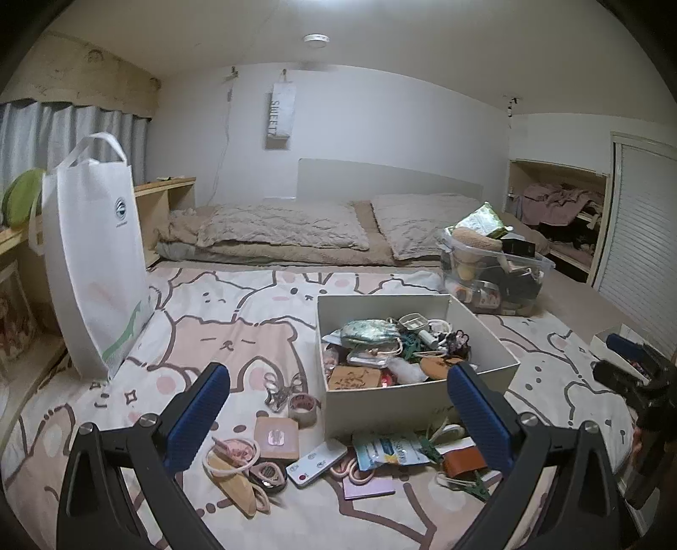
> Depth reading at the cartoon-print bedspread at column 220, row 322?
roughly 57.6 centimeters
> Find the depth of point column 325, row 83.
roughly 103.5 centimeters
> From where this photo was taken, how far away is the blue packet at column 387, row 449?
roughly 29.5 centimeters
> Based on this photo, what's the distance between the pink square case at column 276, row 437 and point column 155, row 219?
roughly 101.1 centimeters
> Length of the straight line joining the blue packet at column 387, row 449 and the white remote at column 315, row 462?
roughly 9.7 centimeters
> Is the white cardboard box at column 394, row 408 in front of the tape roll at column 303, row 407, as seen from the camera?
yes
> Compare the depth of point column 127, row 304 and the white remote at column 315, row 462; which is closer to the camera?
the white remote at column 315, row 462
